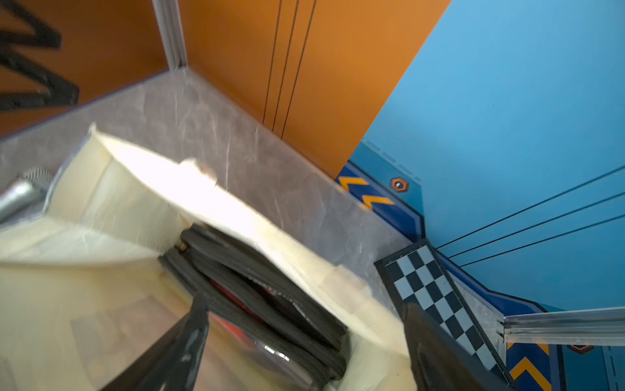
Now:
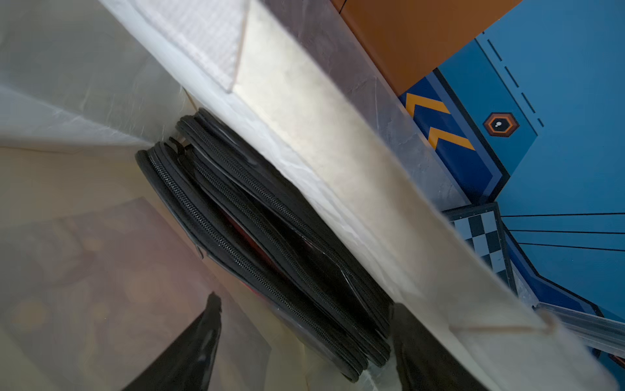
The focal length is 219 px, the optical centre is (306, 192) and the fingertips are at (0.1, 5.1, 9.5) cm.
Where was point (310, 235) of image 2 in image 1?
[268, 282]
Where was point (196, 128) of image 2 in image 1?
[192, 235]
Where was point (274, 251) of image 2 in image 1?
[246, 297]
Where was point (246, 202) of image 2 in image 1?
[224, 273]
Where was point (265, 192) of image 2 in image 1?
[236, 262]
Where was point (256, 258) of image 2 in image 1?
[234, 305]
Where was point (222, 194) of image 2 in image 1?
[211, 269]
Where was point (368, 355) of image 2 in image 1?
[329, 368]
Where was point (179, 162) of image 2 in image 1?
[184, 256]
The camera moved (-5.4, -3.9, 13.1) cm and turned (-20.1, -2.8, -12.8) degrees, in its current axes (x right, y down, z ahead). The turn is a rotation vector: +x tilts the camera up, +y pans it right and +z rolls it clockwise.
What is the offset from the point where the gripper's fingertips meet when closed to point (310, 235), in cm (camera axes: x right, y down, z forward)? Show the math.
In image 1: (268, 282)
Lens distortion: small, but non-square pixels can throw off triangulation
Depth ≈ 19.3 cm
Right of the camera ≈ 0.3 cm
Down from the camera ≈ 3.5 cm
Offset = (right, down, depth) - fingertips = (0.3, 3.5, 19.3) - (0.1, 5.1, 9.5) = (0.2, -1.6, 9.8) cm
Between the fingers? no
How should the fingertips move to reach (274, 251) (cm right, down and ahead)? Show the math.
In image 1: (246, 297)
Lens distortion: small, but non-square pixels can throw off triangulation
Depth ≈ 18.6 cm
Right of the camera ≈ -2.7 cm
Down from the camera ≈ 4.7 cm
Offset = (right, down, depth) - fingertips = (-2.7, 4.7, 18.6) - (0.1, 5.1, 9.5) = (-2.8, -0.4, 9.1) cm
Between the fingers? no
